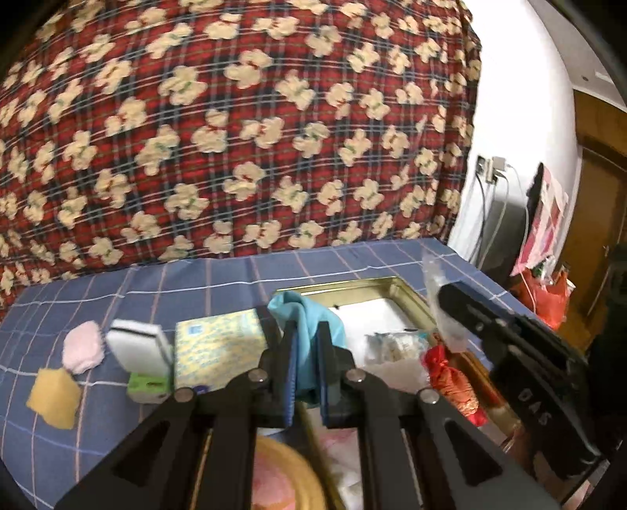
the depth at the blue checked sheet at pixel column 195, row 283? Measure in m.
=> 0.379 metres.
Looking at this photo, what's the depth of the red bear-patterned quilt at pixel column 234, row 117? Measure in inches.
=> 12.8 inches.
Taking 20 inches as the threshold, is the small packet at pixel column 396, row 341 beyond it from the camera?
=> Nope.
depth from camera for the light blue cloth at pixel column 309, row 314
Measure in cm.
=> 12.1 centimetres.
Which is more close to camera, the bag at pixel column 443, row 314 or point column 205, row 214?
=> The bag at pixel column 443, row 314.
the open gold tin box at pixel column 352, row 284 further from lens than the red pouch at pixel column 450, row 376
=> Yep.
